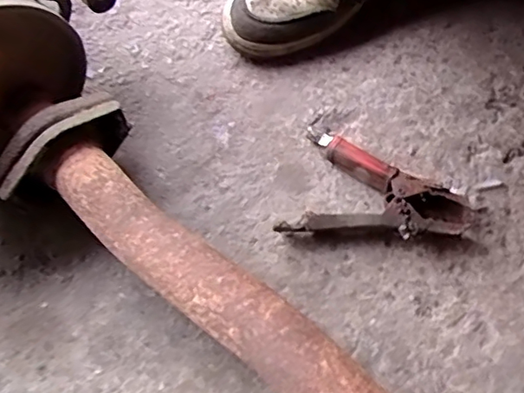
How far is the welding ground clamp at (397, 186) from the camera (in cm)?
41.6
